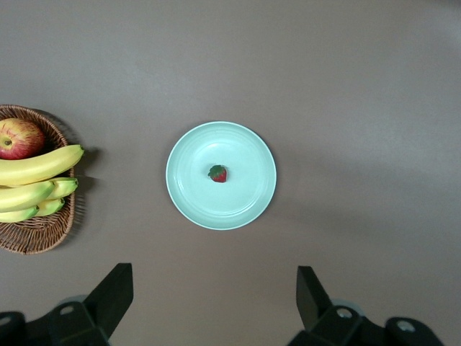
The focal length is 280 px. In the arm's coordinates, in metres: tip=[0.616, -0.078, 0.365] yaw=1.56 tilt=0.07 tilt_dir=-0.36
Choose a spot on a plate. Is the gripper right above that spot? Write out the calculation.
Plate: at (229, 205)
Where the gripper would land: (231, 180)
Gap right in the picture ~ -0.005 m
Gap up in the picture ~ -0.047 m
Picture right, in the arm's axes = (cos(yaw), sin(yaw)) = (cos(1.56), sin(1.56)) = (0.011, 1.000)
Picture up, in the arm's axes = (-sin(yaw), cos(yaw)) = (-1.000, 0.011)
Move = gap right * picture right + gap up * picture up = -0.005 * (0.011, 1.000) + (-0.047) * (-1.000, 0.011) = (0.047, -0.006) m
Target = tip + move = (0.616, -0.078) + (0.047, -0.006) = (0.663, -0.084) m
Distance to move = sqrt(0.047**2 + (-0.006)**2) = 0.047 m
Lined up (within 0.02 m)? 0.047 >= 0.02, so no
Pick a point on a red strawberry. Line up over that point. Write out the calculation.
Red strawberry: at (218, 173)
Where the gripper would land: (231, 180)
Gap right in the picture ~ -0.022 m
Gap up in the picture ~ 0.017 m
Picture right, in the arm's axes = (cos(yaw), sin(yaw)) = (cos(1.56), sin(1.56)) = (0.011, 1.000)
Picture up, in the arm's axes = (-sin(yaw), cos(yaw)) = (-1.000, 0.011)
Move = gap right * picture right + gap up * picture up = -0.022 * (0.011, 1.000) + 0.017 * (-1.000, 0.011) = (-0.017, -0.022) m
Target = tip + move = (0.616, -0.078) + (-0.017, -0.022) = (0.599, -0.100) m
Distance to move = sqrt((-0.017)**2 + (-0.022)**2) = 0.028 m
Lined up to begin with (within 0.02 m)? 0.028 >= 0.02, so no
